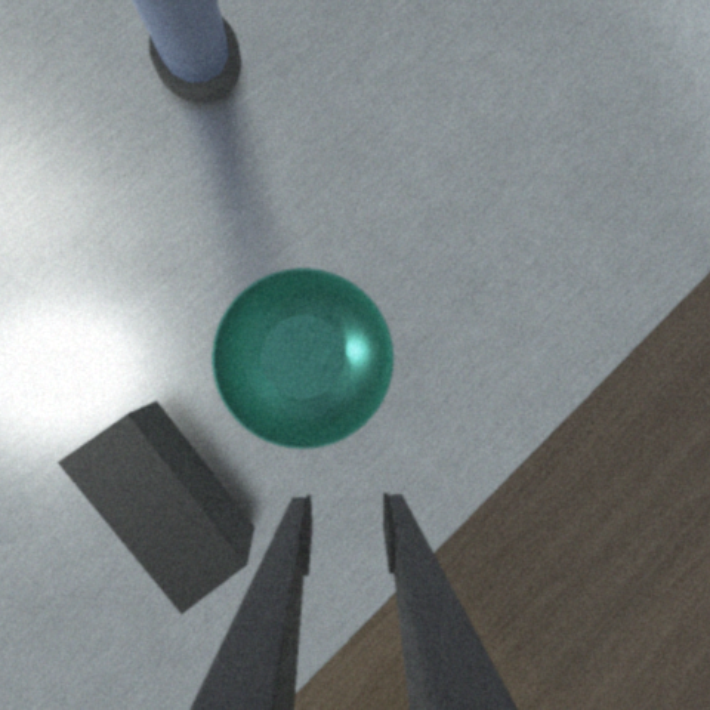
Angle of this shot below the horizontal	82 degrees
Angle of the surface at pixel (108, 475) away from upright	90 degrees
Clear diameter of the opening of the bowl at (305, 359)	7 inches
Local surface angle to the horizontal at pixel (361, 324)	50 degrees
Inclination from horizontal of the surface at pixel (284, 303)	40 degrees
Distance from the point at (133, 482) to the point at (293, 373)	7 inches
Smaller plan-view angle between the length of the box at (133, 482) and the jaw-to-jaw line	56 degrees
